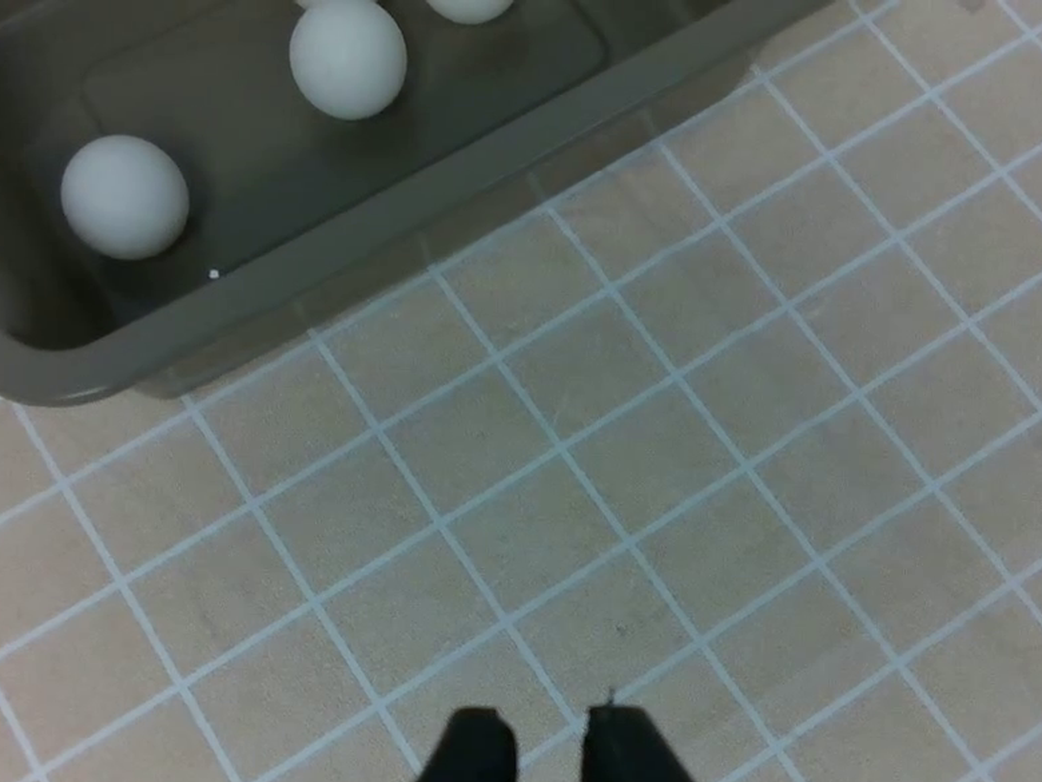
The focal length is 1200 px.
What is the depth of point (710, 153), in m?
0.441
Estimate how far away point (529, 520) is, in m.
0.396
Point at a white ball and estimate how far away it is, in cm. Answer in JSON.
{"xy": [122, 185], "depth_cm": 39.1}
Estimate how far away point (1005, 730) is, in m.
0.377
